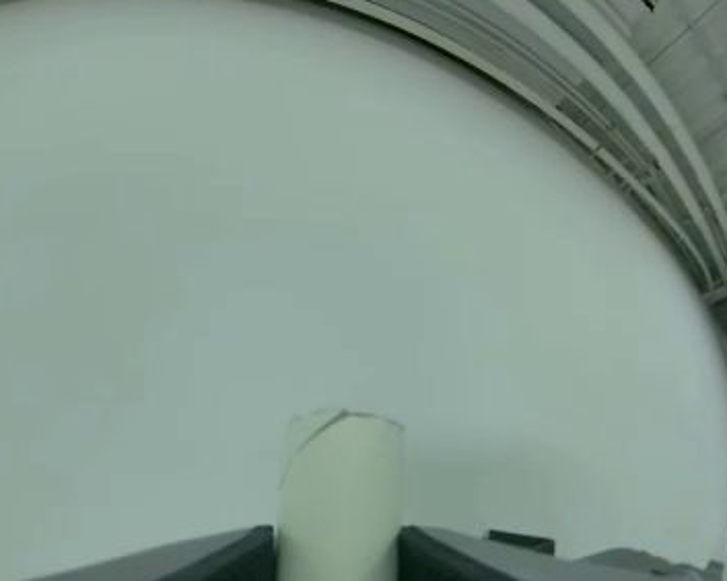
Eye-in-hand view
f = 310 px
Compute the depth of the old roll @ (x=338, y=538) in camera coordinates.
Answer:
Approx. 3.2 inches
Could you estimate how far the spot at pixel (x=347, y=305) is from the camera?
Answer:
Approx. 13.4 inches
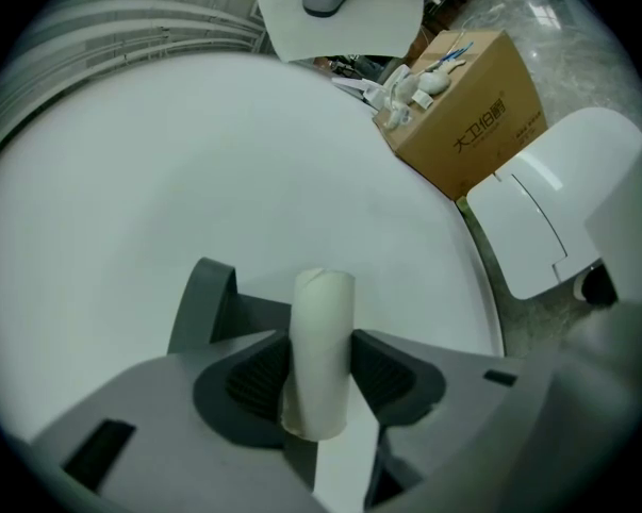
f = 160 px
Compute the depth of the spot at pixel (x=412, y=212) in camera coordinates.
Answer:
Approx. 16.2 inches
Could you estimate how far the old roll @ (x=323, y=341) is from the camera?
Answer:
Approx. 3.5 inches
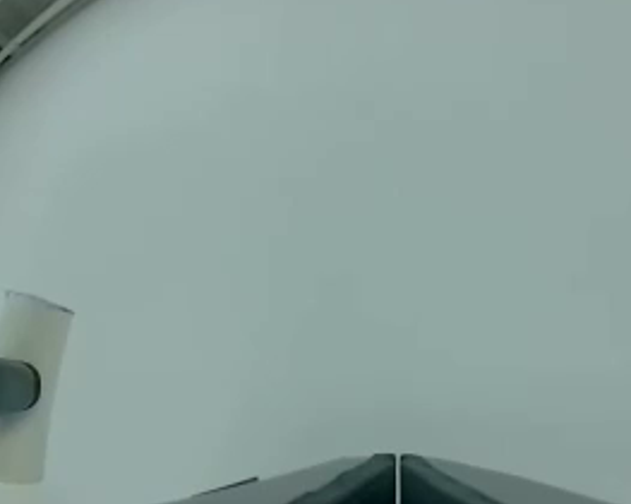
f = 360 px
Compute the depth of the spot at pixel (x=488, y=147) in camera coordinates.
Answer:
Approx. 12.4 inches
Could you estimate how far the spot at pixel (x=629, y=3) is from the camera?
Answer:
Approx. 12.2 inches
